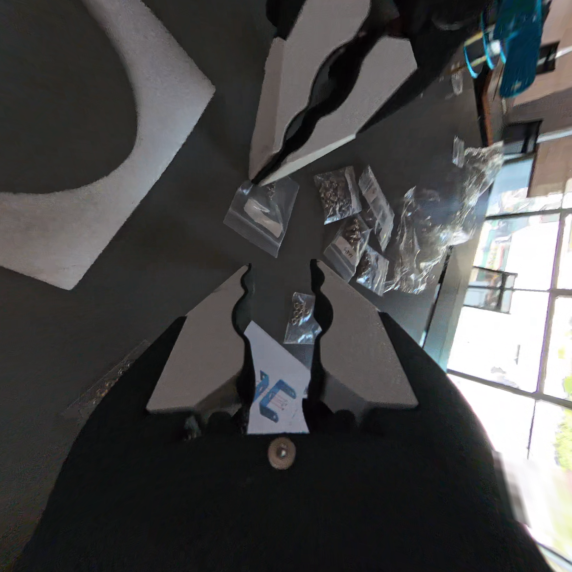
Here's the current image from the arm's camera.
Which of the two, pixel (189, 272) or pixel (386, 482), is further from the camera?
pixel (189, 272)

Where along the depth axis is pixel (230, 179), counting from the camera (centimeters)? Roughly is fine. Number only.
14

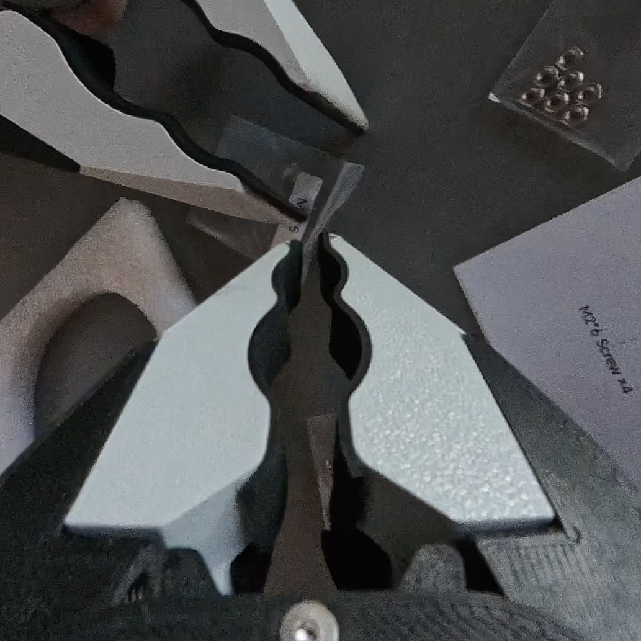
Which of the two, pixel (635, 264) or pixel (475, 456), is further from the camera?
pixel (635, 264)

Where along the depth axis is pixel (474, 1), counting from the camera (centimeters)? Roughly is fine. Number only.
13

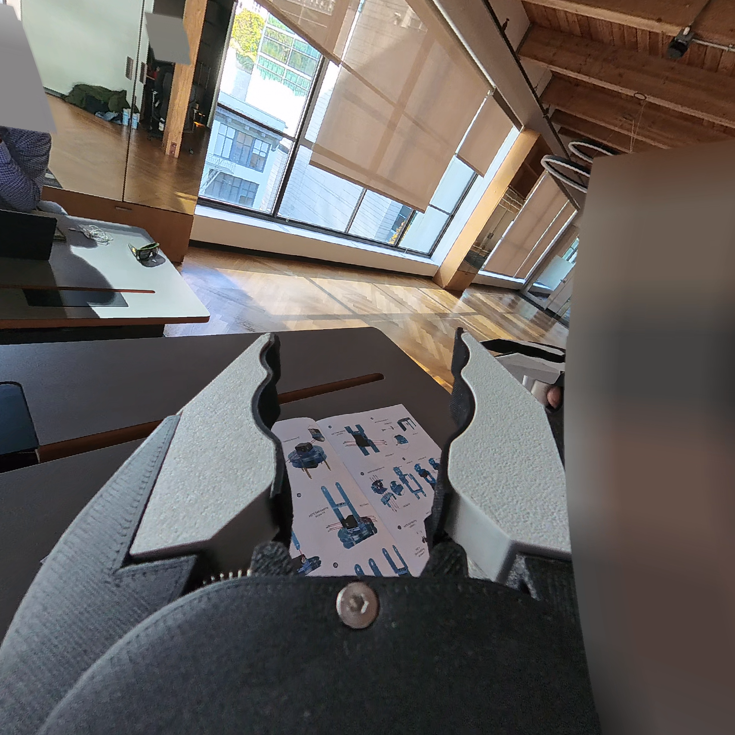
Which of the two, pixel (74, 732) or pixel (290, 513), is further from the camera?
pixel (290, 513)

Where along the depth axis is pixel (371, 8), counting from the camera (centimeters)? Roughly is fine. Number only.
303

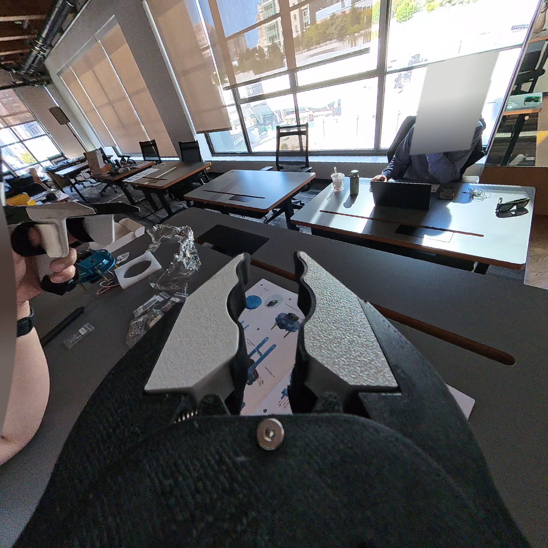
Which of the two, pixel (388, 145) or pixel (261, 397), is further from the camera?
pixel (388, 145)

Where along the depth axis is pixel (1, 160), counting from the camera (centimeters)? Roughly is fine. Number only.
27

